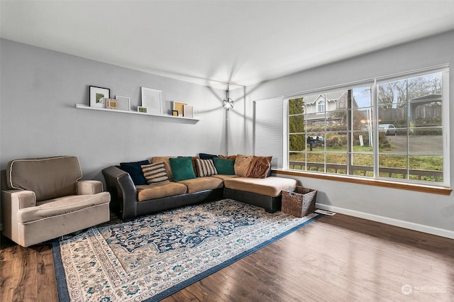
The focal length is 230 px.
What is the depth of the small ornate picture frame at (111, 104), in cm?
384.8
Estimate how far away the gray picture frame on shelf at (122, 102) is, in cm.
403.9
